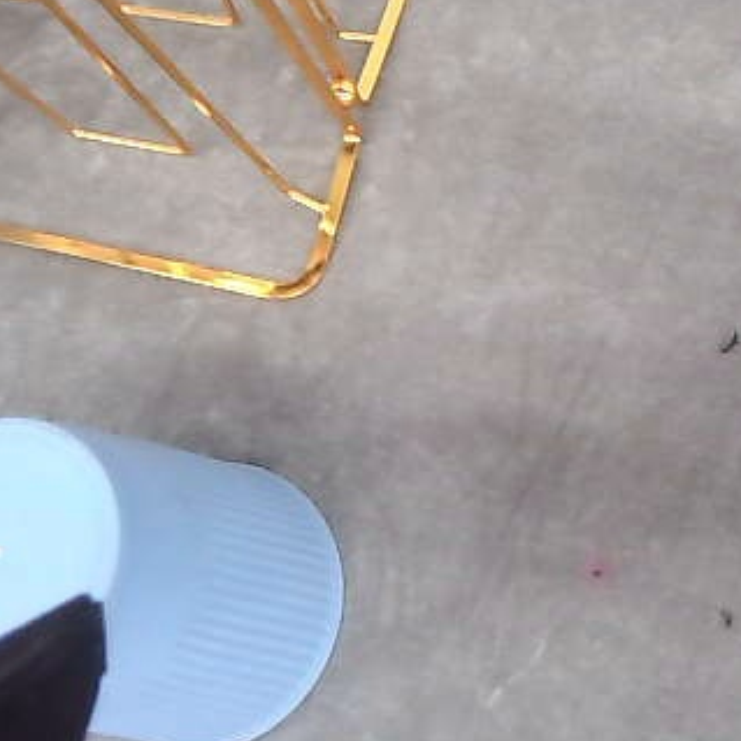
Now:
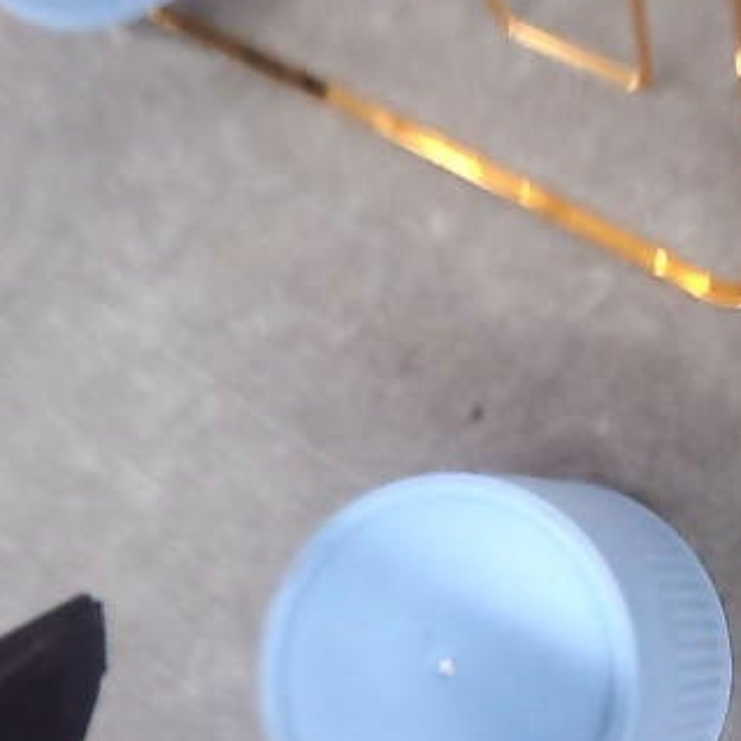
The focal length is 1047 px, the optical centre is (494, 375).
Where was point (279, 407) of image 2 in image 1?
out of view
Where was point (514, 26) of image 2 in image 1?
[80, 132]
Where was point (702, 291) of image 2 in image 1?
[266, 292]
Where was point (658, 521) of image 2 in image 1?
[263, 471]
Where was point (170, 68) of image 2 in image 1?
out of view
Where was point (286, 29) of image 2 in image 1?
out of view
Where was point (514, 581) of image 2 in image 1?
[29, 486]
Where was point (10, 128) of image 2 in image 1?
out of view
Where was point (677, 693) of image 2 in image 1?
[212, 552]
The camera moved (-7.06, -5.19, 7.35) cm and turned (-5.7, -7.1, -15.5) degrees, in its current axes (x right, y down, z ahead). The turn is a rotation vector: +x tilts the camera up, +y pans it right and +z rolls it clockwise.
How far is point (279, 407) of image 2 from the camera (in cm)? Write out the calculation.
Same point in image 1: out of view, so can't triangulate
Depth by eye ≈ 28.4 cm
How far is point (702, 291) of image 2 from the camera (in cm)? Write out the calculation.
Same point in image 1: (266, 292)
Lens distortion: small
Without the rotation = (266, 292) rotated by (5.7, 7.1, 15.5) degrees = (439, 149)
Shift in x = 439 - 702 = -263 px
Pixels from centre = 439 - 494 = -55 px
Depth = (focal length × move right - pixels from centre × move ahead) / shift = (1047 × (-7.06) - (-55) × 7.35) / (-263) = (-7391.82 - (-404.25)) / (-263) = -6987.57 / (-263) = 26.6 cm
